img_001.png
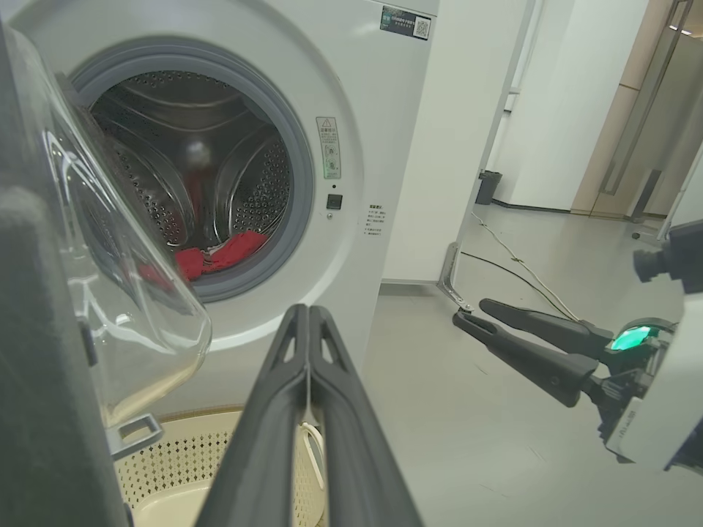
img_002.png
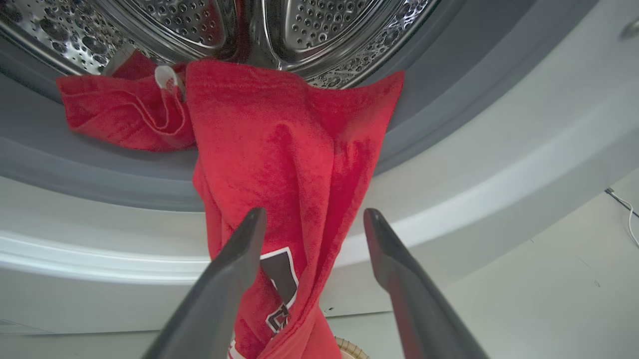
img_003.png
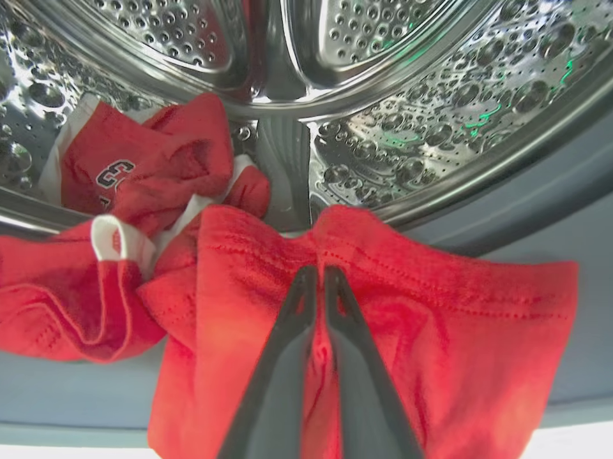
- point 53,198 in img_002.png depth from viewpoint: 132 mm
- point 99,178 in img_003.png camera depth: 235 mm
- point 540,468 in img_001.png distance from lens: 716 mm
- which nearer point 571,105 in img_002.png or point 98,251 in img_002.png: point 571,105 in img_002.png
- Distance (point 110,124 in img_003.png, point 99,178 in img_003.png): 49 mm
